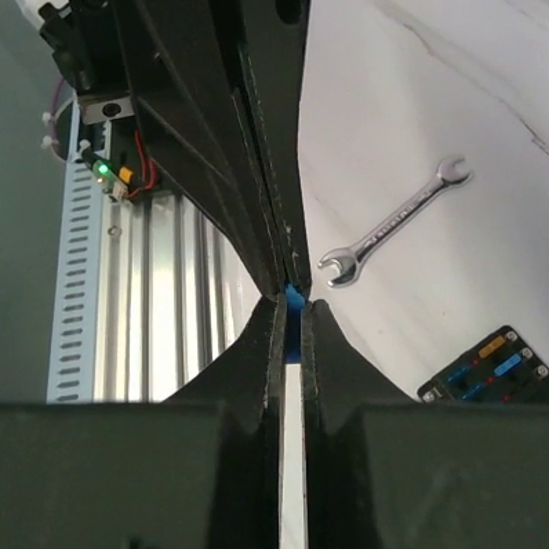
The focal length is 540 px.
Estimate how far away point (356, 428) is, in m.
0.04
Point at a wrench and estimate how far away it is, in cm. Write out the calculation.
Pixel: (348, 260)
Opposite edges: (337, 270), (463, 158)
Apparent size = √((463 - 337)² + (270 - 158)²) = 169 px
Real size ≈ 14.5 cm
Depth = focal length · real size / apparent size = 540 · 14.5 / 169 = 46.3 cm
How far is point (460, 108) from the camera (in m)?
0.48
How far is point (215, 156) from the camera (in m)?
0.15
